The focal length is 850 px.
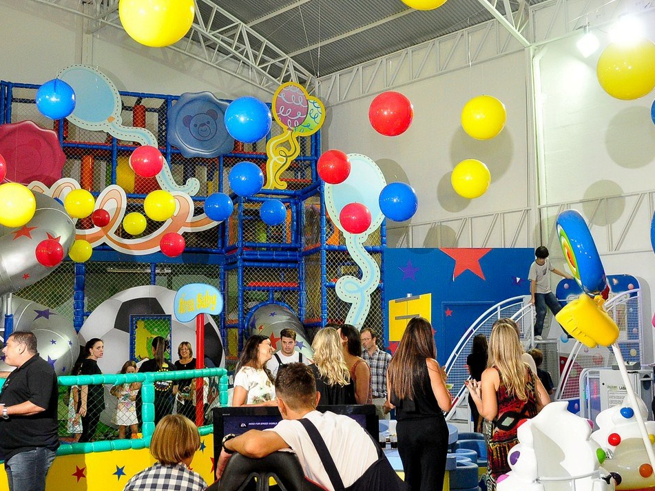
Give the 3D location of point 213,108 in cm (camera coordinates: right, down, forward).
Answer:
(-198, -239, 1477)

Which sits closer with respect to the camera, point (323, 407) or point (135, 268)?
point (323, 407)

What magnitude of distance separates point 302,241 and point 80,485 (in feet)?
25.7

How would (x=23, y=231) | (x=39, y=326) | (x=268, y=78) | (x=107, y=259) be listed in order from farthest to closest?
(x=268, y=78) → (x=107, y=259) → (x=39, y=326) → (x=23, y=231)

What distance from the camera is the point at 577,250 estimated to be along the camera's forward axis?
4.44 meters

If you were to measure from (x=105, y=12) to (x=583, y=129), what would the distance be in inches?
333

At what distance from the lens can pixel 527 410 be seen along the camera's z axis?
471 cm

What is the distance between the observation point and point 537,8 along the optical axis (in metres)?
13.4

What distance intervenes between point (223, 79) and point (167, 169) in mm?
3715

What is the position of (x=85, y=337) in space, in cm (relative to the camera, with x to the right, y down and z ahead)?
(-379, 144, 1331)

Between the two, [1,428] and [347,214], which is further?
[347,214]

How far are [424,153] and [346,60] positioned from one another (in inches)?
107

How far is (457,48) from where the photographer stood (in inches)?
578

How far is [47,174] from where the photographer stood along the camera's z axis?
42.9ft

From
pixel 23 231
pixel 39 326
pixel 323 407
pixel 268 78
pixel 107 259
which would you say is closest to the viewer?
pixel 323 407

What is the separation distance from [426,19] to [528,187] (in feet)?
11.7

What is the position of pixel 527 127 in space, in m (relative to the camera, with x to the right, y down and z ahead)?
(3.18, -1.88, 13.44)

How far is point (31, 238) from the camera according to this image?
9916mm

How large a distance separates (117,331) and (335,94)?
6658mm

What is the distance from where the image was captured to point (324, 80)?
17.4 meters

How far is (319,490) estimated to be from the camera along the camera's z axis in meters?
2.69

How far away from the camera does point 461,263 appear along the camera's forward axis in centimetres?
1226

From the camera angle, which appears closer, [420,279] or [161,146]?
[420,279]
